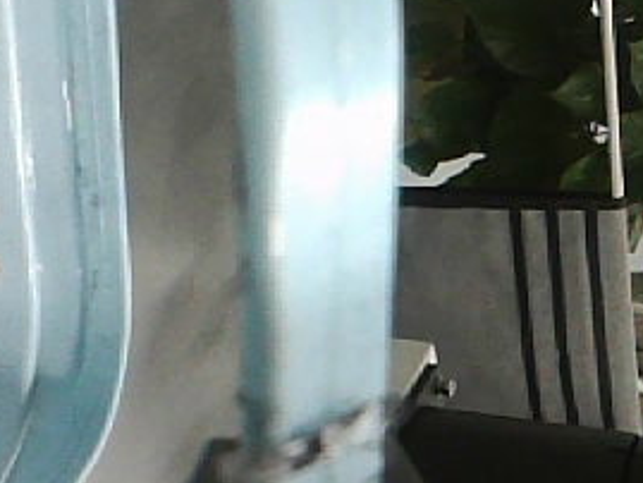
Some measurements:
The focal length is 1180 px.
[request] How far is pixel [438, 479] to pixel [278, 335]? (Unit: centimetres)
[reply] 34.4
[request] Which object has the greater depth, pixel [278, 335] or pixel [8, 17]?
[reply] pixel [8, 17]
[request] Is pixel [438, 479] more distant from the camera than 56 cm? Reply YES or NO.
[reply] NO
[request] Is pixel [288, 225] in excess of 4 cm from the lens? Reply YES or NO.
[reply] YES
[request] Pixel [276, 448] — depth? (Unit: centimetres)
[reply] 8.8
[request] Depth to pixel [321, 388], please. (Unit: centimetres)
[reply] 8.9
[request] What's the length of the vector from pixel [288, 225] to pixel [311, 417]? (Unit: centimetres)
[reply] 1.5
[request] So how far away from us is pixel [311, 417] in this picture? (Unit: centimetres)
[reply] 8.9
